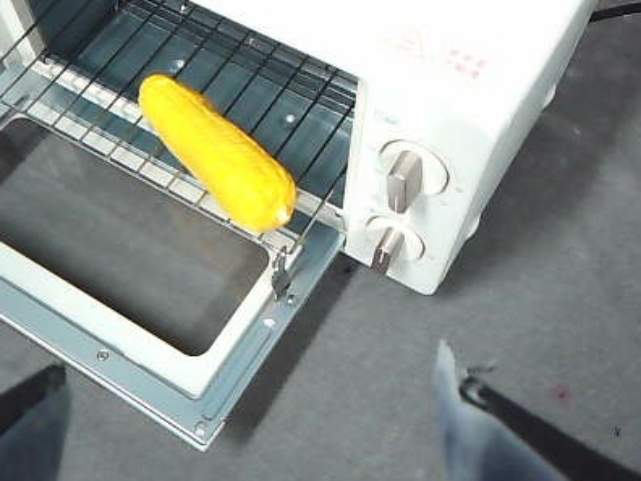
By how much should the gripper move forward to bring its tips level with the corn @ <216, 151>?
30.1 cm
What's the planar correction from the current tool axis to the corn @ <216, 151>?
2.4 cm to the left / 3.2 cm down
